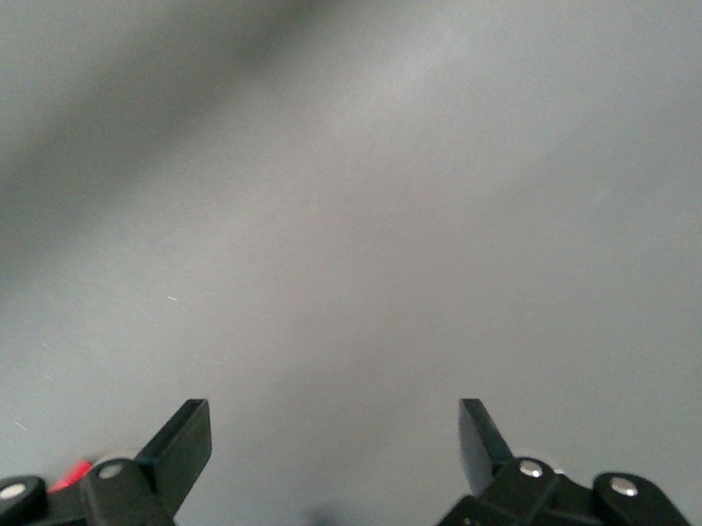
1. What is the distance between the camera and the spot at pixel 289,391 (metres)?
approx. 0.45 m
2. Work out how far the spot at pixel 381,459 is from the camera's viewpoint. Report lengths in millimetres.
approx. 467 mm
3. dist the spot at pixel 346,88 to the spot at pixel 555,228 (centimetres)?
approx. 25 cm
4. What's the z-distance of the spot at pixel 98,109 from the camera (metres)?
approx. 0.40 m
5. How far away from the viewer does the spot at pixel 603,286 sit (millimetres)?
approx. 442 mm
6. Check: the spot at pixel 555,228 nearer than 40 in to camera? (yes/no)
yes
